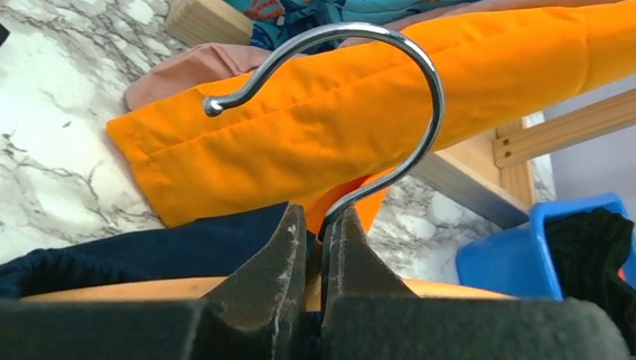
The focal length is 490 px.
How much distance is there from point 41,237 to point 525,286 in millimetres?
458

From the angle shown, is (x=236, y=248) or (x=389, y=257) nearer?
(x=236, y=248)

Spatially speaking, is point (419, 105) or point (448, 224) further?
point (448, 224)

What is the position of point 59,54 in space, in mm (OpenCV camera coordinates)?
(-176, -87, 337)

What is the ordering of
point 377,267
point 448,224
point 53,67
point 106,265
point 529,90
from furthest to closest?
point 448,224
point 53,67
point 106,265
point 529,90
point 377,267

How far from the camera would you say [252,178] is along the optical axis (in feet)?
1.004

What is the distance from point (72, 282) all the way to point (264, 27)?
0.774 ft

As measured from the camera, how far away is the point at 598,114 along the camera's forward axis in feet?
2.111

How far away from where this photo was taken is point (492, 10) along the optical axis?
23.6 cm

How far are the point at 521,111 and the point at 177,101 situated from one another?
0.204 m

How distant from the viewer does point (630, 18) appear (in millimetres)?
198

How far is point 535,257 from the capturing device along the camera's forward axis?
20.02 inches

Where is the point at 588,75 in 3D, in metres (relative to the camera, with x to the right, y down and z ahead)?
(0.128, -0.050, 0.219)

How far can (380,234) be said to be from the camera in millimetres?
519

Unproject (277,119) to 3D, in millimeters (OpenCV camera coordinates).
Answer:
(-23, -35, 280)

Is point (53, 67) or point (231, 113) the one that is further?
point (53, 67)

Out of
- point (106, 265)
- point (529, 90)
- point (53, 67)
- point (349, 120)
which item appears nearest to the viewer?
point (529, 90)

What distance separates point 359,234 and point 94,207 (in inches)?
10.37

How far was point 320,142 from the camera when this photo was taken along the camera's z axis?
27.7 cm

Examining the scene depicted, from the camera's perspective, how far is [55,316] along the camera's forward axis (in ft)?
0.114

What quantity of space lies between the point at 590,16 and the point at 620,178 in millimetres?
798

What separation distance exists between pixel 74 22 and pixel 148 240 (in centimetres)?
16.7

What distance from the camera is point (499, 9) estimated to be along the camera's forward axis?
0.234 m
